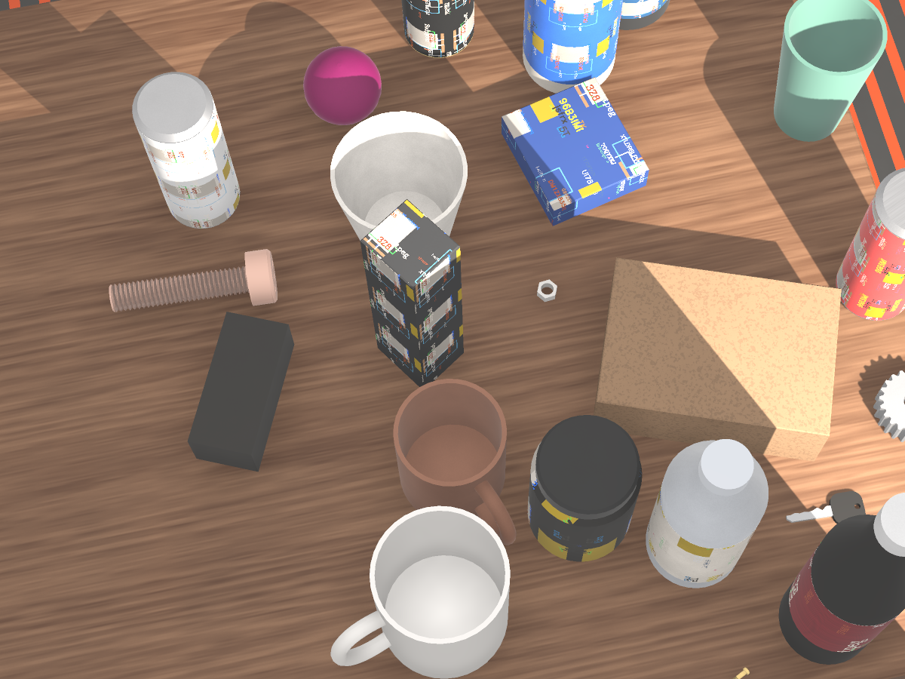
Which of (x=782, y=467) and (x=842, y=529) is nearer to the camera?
(x=842, y=529)

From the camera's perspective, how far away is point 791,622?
1032 millimetres

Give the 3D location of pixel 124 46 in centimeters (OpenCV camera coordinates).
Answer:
(-24.8, -22.2, 124.1)

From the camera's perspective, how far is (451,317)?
1064 millimetres

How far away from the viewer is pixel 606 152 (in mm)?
1169

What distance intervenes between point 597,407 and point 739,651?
0.18 metres

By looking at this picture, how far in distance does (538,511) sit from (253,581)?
7.84 inches

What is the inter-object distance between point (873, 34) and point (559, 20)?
0.21 meters

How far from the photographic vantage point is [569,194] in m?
1.16

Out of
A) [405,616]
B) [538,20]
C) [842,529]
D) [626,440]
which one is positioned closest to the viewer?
[842,529]

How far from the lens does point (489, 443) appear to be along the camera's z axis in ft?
3.65

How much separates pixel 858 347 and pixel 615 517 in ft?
0.82

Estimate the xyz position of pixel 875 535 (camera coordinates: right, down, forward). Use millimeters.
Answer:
(224, 104, 869)

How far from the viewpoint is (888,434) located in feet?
3.65

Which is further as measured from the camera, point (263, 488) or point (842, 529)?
point (263, 488)

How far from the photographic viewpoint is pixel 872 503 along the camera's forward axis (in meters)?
1.09

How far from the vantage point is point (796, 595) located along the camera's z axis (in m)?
1.00
